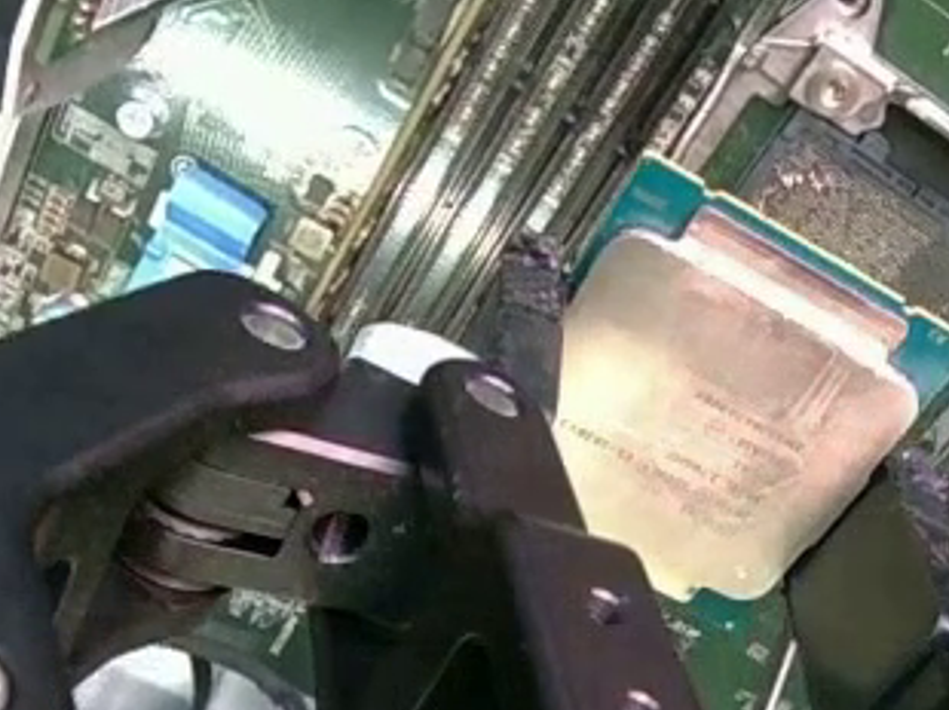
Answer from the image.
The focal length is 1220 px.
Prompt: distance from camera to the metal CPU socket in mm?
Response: About 142 mm.

